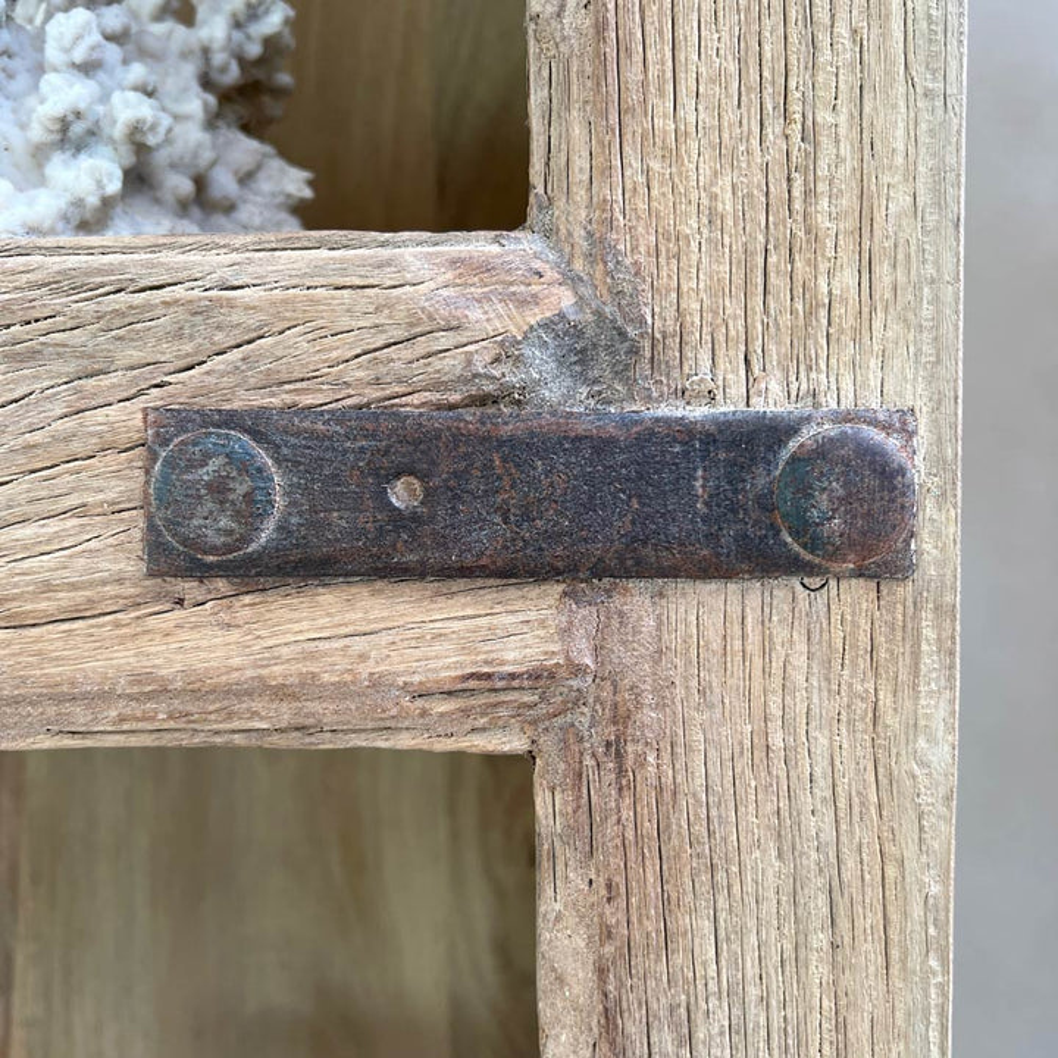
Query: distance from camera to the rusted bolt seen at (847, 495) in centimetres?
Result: Roughly 22.7 centimetres.
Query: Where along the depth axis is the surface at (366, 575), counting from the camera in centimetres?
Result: The surface at (366, 575) sits about 22.9 centimetres away.
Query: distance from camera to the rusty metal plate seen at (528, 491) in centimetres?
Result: The rusty metal plate seen at (528, 491) sits about 22.5 centimetres away.
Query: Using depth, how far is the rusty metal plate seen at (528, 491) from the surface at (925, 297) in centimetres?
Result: Approximately 6.8 centimetres.
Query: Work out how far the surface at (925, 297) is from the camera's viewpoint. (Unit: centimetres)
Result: 23.3 centimetres.
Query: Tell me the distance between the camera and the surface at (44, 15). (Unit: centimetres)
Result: The camera is 26.1 centimetres from the surface at (44, 15).
